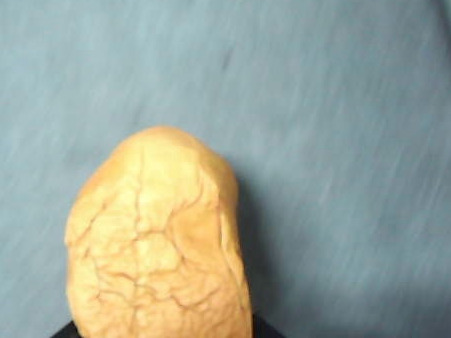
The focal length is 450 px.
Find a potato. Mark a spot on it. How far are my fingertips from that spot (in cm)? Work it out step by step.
Where the fingertips would meet: at (167, 332), depth ≈ 12.3 cm
Potato: at (159, 293), depth ≈ 10.5 cm
Ahead = object depth − fingertip depth = 10.5 − 12.3 = -1.8 cm
Right of the fingertips ≈ -0.2 cm
Down from the fingertips ≈ -1.4 cm
Straight-line distance = √(ahead² + right² + down²) = √((-1.8)² + (-0.2)² + (-1.4)²) = 2.3 cm
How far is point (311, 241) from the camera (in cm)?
15.2
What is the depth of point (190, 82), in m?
0.161
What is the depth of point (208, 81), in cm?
16.1
